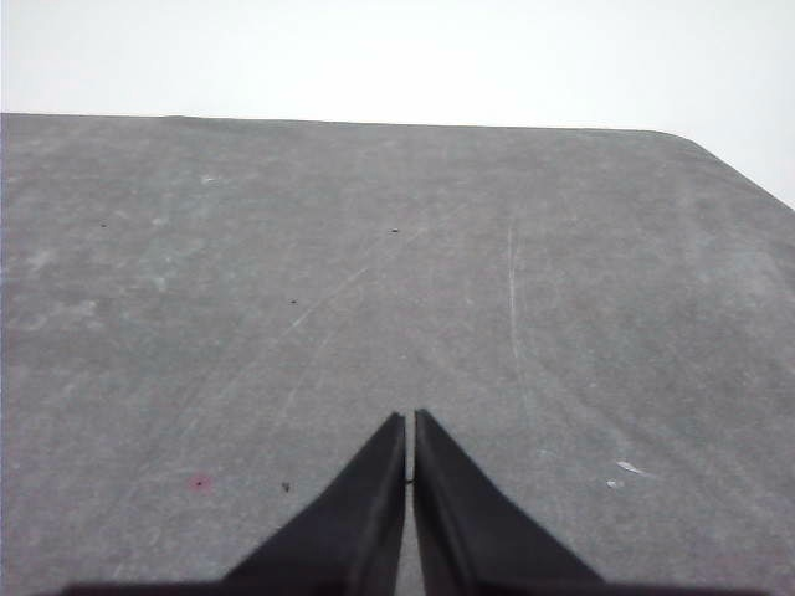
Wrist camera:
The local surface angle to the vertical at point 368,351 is 90°.
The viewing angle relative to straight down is 56°.
